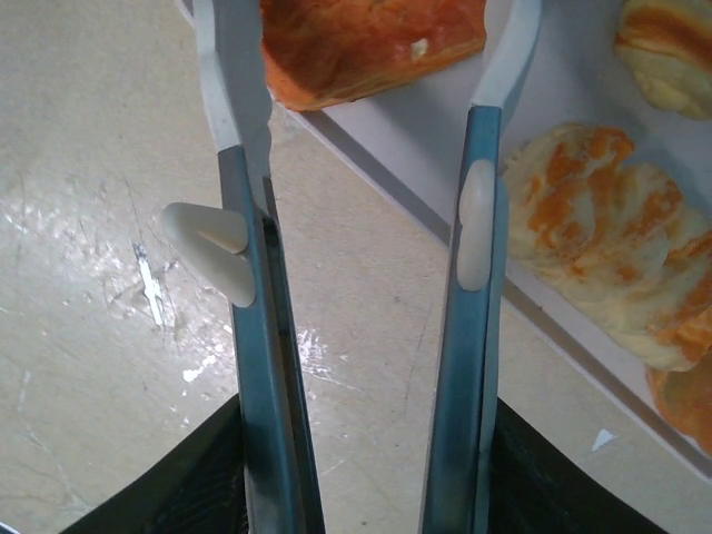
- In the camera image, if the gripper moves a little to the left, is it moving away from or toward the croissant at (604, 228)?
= away from
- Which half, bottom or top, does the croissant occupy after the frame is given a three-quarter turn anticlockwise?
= bottom
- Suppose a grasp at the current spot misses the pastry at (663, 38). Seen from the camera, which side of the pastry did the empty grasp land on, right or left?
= left
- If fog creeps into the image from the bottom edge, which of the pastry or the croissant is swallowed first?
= the croissant
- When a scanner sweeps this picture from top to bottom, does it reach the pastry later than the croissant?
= no
